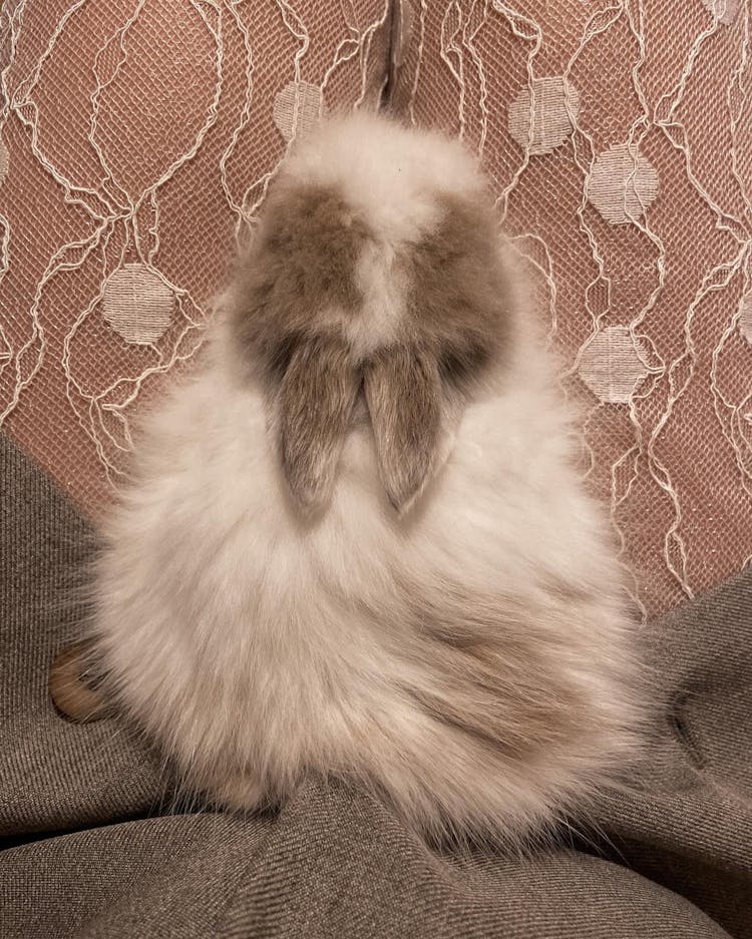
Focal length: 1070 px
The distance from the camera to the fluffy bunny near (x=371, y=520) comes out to thirty-three centimetres.
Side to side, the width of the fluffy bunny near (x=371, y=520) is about fifteen centimetres.
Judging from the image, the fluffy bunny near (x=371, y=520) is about twenty-three centimetres long.
